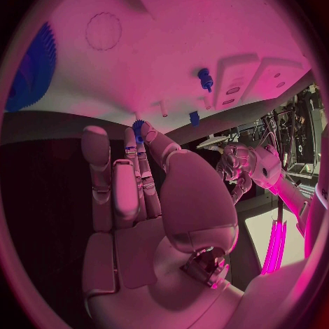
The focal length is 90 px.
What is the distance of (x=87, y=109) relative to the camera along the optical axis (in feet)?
0.275

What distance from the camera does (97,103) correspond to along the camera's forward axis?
0.274ft

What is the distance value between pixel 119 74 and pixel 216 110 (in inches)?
8.76

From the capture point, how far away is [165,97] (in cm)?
11.9

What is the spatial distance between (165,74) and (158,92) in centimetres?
2.8

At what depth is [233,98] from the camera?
0.423 feet

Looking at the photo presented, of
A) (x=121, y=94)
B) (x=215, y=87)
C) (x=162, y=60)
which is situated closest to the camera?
(x=162, y=60)

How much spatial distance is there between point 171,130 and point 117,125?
156 millimetres

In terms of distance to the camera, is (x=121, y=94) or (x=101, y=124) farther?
(x=101, y=124)

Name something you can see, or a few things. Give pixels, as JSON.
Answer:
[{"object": "big blue gear", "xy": [25, 69]}]

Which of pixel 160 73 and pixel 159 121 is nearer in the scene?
pixel 160 73

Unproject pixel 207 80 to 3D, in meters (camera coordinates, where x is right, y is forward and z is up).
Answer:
(0.047, 0.080, 0.072)

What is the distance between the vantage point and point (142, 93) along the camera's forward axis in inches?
3.89

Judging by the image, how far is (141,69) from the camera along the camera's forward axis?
2.62 inches

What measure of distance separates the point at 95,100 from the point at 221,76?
14.7 cm

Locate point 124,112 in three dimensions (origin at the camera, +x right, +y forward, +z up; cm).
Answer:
(-5.9, 12.3, 6.1)

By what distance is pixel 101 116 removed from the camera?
0.110 m

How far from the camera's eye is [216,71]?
81mm
